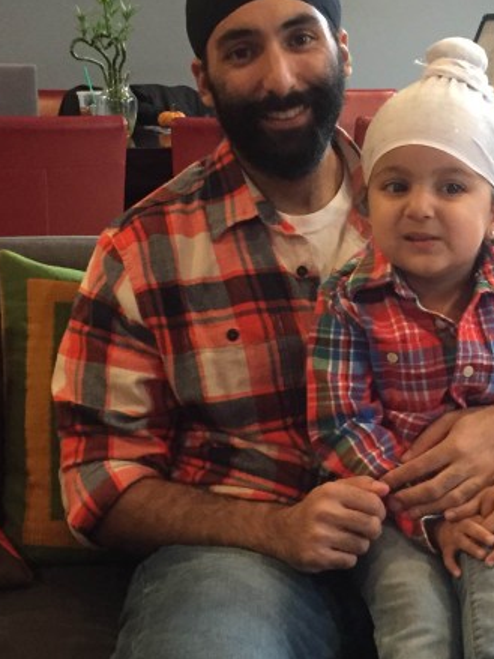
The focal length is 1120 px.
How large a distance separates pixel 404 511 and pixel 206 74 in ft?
2.13

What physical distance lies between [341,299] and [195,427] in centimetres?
25

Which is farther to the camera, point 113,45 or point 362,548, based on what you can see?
point 113,45

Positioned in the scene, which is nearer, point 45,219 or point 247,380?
point 247,380

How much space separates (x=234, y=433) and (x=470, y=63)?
560 mm

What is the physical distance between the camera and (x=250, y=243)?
4.70 ft

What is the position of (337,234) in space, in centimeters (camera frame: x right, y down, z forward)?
(12, -12, 148)

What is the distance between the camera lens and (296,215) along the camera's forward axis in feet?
4.89

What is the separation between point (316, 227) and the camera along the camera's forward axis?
1.47m

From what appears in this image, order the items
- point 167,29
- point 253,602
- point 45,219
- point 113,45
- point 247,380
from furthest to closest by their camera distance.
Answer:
1. point 167,29
2. point 113,45
3. point 45,219
4. point 247,380
5. point 253,602

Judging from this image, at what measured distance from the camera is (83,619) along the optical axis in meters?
1.41

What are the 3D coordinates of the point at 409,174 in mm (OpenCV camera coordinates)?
(195, -185, 1346)

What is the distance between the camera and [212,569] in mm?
1225

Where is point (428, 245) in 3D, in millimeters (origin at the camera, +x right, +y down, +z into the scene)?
(214, -98, 1315)

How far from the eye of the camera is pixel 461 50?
1.46 meters

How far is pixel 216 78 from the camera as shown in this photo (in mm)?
1509

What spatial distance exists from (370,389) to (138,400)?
286 mm

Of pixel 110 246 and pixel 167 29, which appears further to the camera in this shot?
pixel 167 29

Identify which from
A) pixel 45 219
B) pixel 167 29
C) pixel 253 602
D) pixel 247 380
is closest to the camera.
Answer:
pixel 253 602

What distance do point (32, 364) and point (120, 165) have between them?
52.4 inches

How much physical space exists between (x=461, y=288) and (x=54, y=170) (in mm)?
1587

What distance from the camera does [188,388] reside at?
55.0 inches

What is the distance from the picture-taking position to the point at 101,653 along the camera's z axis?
1.32 meters
